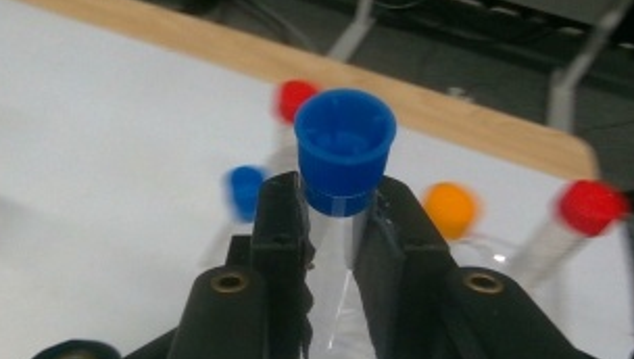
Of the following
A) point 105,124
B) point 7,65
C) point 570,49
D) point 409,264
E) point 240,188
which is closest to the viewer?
point 409,264

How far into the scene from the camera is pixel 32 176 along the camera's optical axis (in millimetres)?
298

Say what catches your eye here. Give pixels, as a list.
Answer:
- blue cap (345, 151)

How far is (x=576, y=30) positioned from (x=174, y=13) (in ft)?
6.26

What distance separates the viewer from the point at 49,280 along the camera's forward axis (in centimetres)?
25.0

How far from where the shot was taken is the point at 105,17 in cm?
48.1

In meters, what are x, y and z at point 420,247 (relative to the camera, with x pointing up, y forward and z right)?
(-0.011, 0.074, 0.016)

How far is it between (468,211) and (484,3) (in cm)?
205.1

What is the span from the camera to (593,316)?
0.966 ft

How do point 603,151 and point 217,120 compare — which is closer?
point 217,120

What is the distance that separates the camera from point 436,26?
72.60 inches

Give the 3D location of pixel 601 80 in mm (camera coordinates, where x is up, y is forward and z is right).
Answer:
(361, 1732, 1036)

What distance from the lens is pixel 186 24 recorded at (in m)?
0.49

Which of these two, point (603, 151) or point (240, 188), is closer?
point (240, 188)

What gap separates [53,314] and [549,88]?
173.2cm

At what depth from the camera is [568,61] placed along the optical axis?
1.79 m

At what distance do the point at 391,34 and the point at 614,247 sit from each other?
153.6cm

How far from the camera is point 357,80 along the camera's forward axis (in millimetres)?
469
